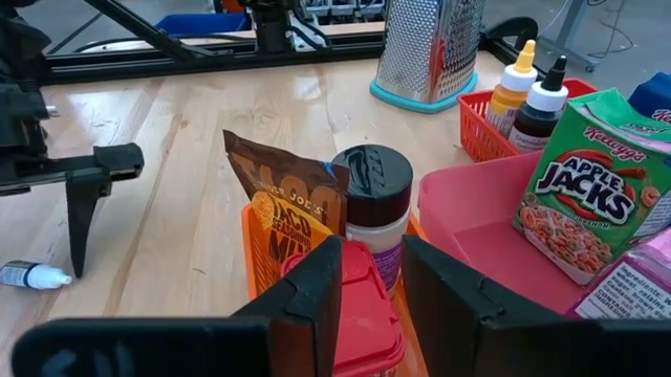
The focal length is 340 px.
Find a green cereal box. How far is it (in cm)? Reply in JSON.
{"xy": [594, 207], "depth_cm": 22.0}
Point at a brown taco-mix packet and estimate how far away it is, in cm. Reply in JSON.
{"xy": [295, 186], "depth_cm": 17.7}
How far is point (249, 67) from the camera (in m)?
0.544
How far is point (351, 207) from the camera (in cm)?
17.1
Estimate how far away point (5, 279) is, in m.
0.248
